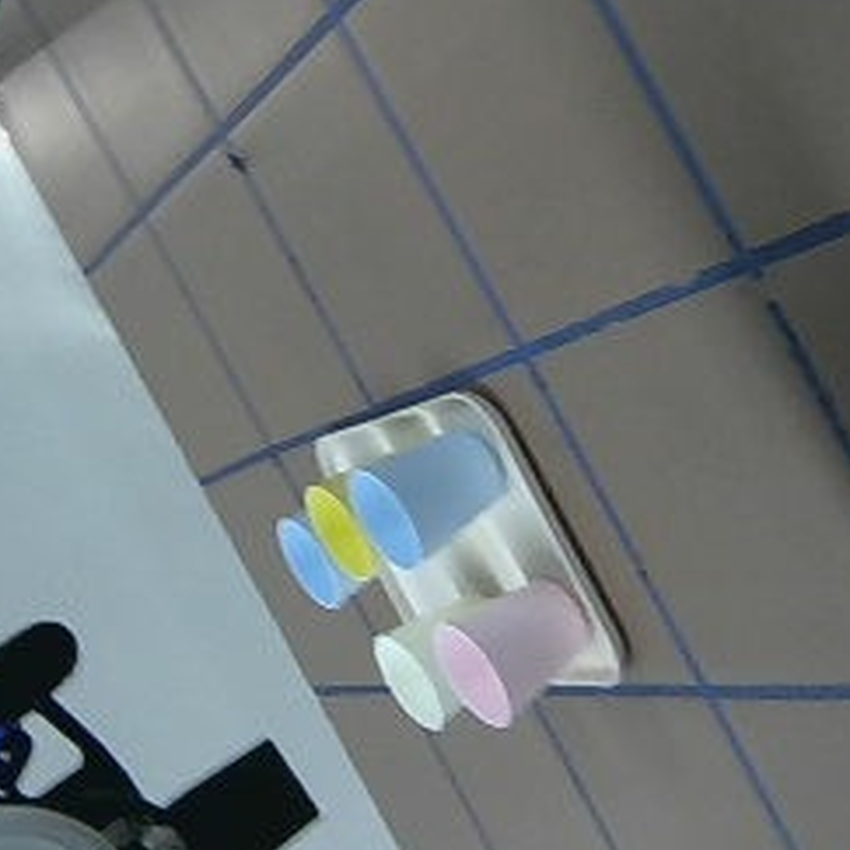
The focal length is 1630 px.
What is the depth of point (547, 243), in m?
0.926
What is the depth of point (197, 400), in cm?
151.7
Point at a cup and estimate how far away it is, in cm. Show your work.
Position in the image: (508, 648)
Endpoints: (455, 691), (559, 587)
Apparent size = sqrt((559 - 455)^2 + (691 - 587)^2) = 147 px
True size ≈ 9.7 cm
Depth = focal length * true size / apparent size = 1630 * 9.7 / 147 = 107.6 cm
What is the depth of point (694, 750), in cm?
104.1
